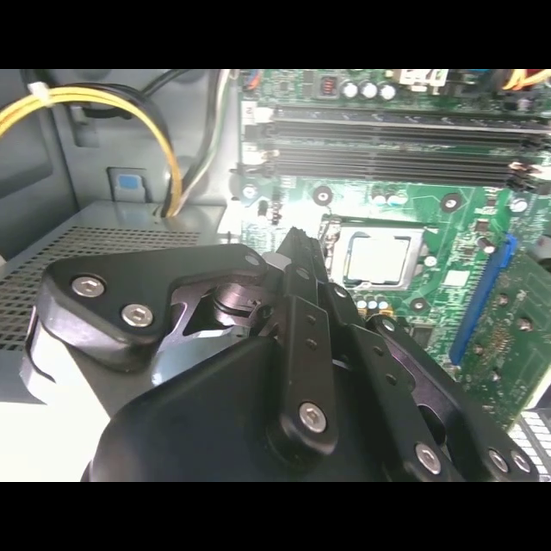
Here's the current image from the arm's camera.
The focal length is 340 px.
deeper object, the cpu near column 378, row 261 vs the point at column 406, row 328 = the point at column 406, row 328
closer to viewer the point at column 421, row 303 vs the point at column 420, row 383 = the point at column 420, row 383
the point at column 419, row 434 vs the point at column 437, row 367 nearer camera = the point at column 419, row 434
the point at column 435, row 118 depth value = 6.5 in
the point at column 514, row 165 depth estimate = 7.1 in
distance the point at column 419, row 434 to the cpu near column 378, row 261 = 6.1 in
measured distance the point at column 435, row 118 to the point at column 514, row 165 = 2.1 in
